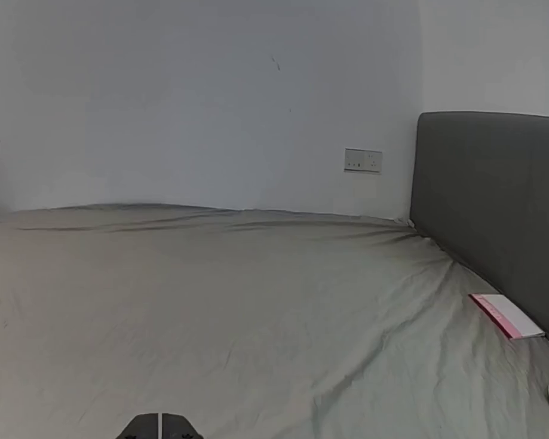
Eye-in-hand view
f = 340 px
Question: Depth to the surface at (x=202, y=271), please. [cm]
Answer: 85.0 cm

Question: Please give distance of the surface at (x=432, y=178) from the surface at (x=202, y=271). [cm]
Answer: 102.6 cm

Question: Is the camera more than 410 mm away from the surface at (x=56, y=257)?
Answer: Yep

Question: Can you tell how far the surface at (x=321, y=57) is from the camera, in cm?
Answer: 139.0 cm

